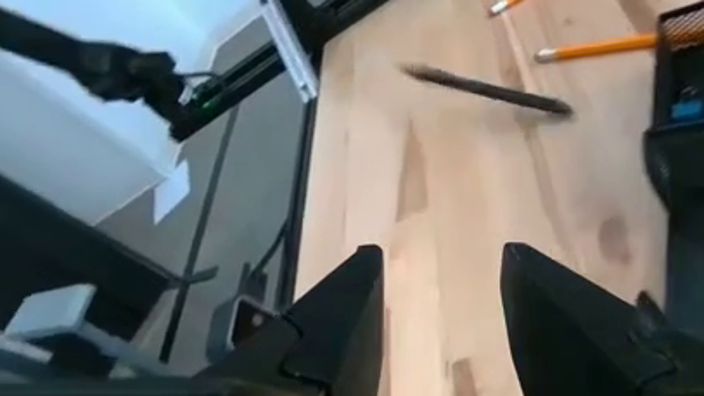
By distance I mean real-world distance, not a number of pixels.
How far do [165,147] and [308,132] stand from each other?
2.748 m

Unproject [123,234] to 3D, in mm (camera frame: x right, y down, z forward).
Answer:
(-1224, 192, 3138)

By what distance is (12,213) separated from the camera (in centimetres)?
204.3

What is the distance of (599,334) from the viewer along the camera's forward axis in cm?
6.8

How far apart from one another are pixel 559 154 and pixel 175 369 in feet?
6.484

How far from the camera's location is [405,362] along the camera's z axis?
1.160 ft

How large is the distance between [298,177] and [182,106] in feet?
1.116

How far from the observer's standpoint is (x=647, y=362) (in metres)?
0.061

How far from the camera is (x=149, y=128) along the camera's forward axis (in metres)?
3.114

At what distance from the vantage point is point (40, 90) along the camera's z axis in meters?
2.766

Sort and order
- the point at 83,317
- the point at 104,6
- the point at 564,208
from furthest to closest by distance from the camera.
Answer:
the point at 104,6 > the point at 83,317 > the point at 564,208

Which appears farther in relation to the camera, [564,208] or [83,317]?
[83,317]

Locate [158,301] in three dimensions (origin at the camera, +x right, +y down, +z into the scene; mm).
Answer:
(-799, 428, 2419)

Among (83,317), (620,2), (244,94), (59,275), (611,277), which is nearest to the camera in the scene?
(611,277)

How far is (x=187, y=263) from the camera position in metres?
2.491

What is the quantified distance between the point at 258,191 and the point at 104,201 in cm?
121.2

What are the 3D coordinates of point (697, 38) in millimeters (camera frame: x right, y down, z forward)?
(216, -99, 328)

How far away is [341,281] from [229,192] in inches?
102.67

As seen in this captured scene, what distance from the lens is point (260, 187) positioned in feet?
8.036

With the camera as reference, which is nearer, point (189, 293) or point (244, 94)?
point (244, 94)

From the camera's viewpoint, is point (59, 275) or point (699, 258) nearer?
point (699, 258)

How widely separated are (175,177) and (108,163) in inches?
13.53

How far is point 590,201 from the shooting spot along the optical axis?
328 millimetres
